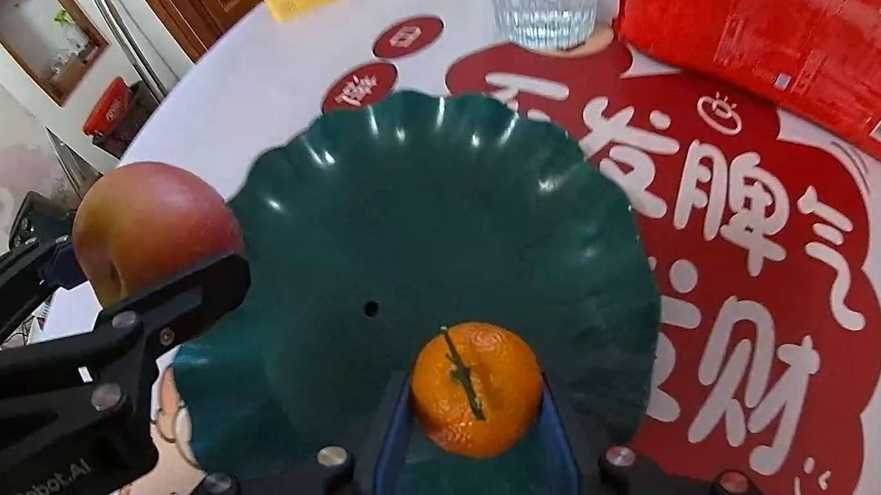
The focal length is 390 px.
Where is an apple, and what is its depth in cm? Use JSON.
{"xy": [153, 224], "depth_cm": 8.5}
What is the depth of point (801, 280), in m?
0.16
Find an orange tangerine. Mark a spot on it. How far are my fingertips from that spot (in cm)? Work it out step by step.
Where the fingertips would meet: pixel (477, 387), depth ≈ 12.9 cm
Orange tangerine: pixel (477, 387), depth ≈ 10.1 cm
Ahead = object depth - fingertip depth = 10.1 - 12.9 = -2.8 cm
Right of the fingertips ≈ 0.0 cm
Down from the fingertips ≈ -0.8 cm
Straight-line distance = √(ahead² + right² + down²) = √((-2.8)² + 0.0² + (-0.8)²) = 2.9 cm
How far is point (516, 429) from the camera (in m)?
0.10
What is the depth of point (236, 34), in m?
0.34
